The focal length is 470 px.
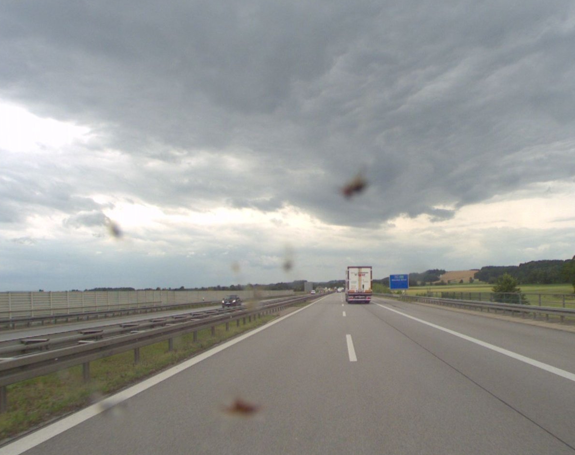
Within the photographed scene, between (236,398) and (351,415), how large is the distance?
1.88m

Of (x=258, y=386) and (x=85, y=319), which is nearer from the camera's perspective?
(x=258, y=386)

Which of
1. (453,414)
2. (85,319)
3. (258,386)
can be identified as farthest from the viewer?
(85,319)

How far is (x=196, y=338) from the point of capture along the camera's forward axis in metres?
14.1

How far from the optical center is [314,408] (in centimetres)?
579

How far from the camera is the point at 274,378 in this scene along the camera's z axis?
7.95 meters

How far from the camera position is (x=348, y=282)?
1877 inches

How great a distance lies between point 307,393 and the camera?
6695 mm

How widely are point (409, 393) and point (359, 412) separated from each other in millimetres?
1144

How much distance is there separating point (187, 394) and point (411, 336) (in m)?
9.58

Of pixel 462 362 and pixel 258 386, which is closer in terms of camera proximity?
pixel 258 386

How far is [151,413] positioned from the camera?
5835 millimetres

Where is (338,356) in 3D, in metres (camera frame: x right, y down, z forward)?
(1.21, 2.93, 10.41)

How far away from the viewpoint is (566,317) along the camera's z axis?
63.3 feet

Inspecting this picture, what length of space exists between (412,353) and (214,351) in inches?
196

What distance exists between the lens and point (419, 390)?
667 cm

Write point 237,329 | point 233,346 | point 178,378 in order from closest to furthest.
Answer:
point 178,378, point 233,346, point 237,329

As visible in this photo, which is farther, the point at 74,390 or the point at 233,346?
the point at 233,346

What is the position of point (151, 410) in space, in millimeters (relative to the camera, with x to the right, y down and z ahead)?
(-1738, 2350, 5975)

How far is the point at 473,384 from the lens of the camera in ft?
22.8

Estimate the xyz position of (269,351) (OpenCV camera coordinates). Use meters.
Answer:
(-0.41, 3.11, 11.65)

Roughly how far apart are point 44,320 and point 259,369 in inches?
1017

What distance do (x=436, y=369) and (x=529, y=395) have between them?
92.7 inches
